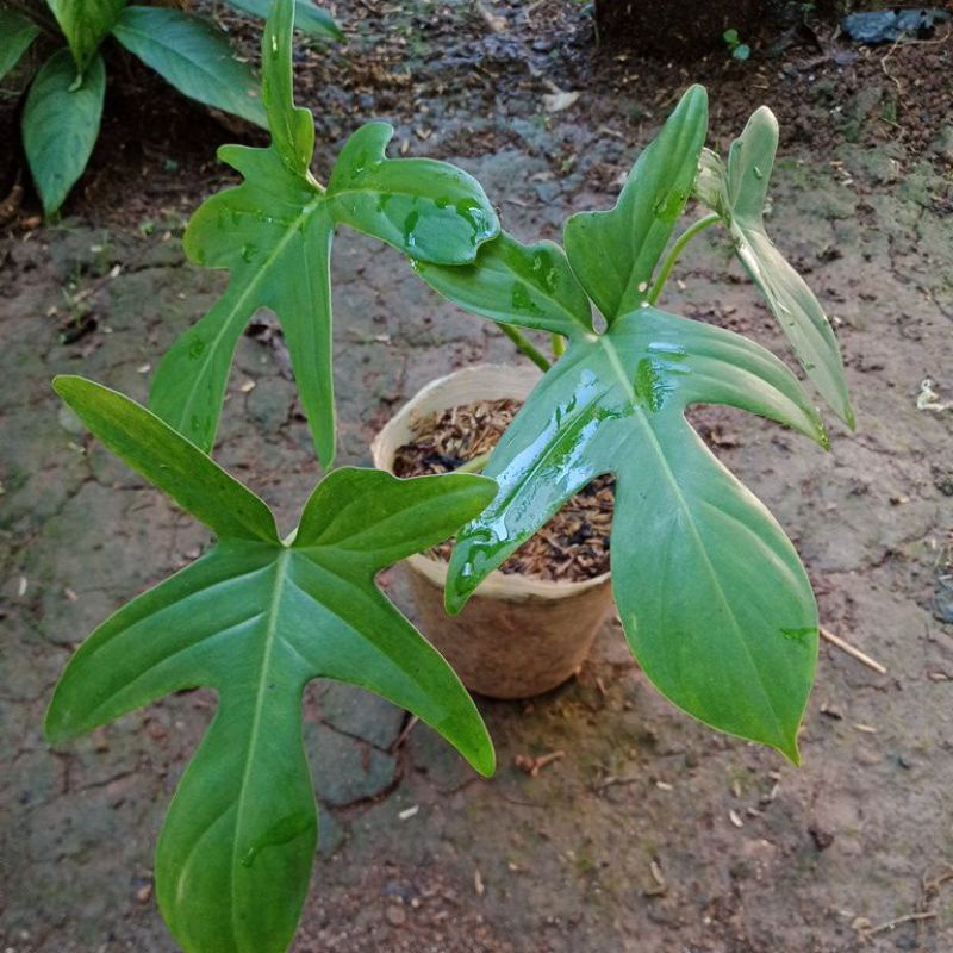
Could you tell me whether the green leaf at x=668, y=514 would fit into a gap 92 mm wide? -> No
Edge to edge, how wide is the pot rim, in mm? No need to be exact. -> 152
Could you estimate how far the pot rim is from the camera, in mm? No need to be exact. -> 939
